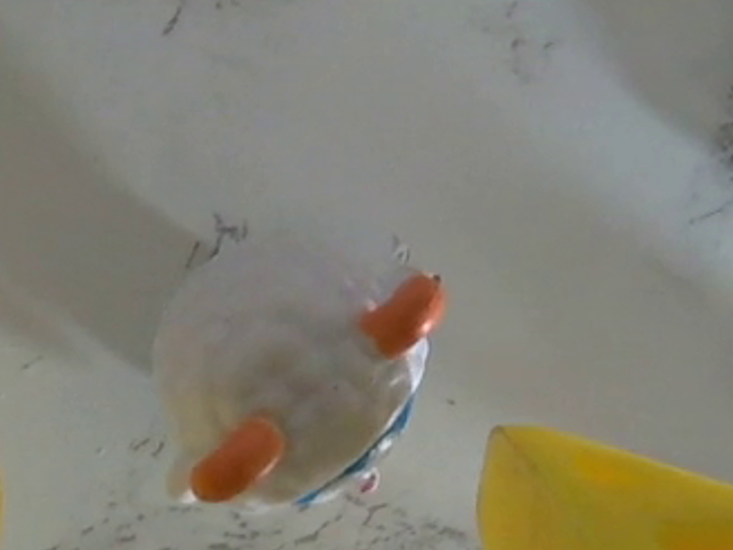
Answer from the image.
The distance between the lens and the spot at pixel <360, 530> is 13.4 centimeters.
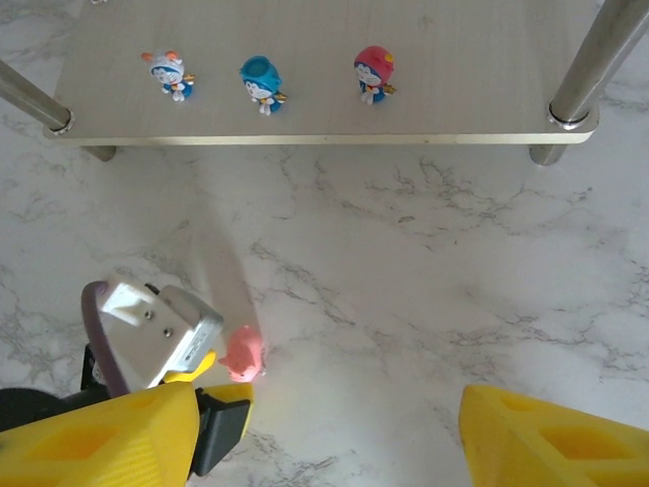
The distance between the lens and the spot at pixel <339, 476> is 32.3 centimeters.
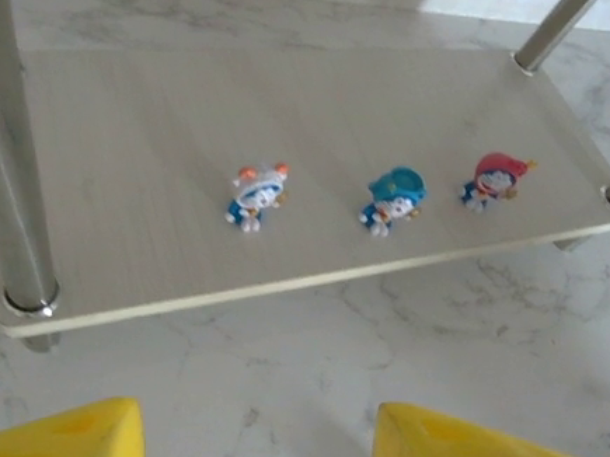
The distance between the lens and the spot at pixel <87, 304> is 28.5 centimeters.
